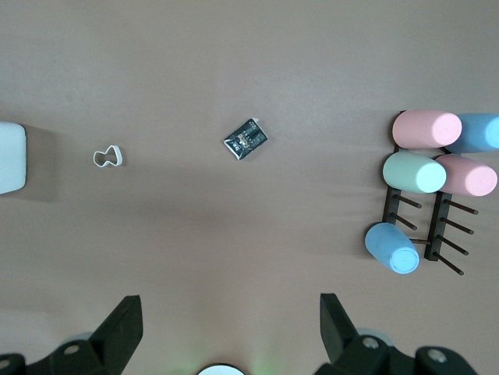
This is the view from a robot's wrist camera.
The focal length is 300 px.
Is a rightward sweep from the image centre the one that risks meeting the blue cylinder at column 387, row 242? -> yes
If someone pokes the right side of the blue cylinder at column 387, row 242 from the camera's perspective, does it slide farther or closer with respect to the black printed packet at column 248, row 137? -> closer
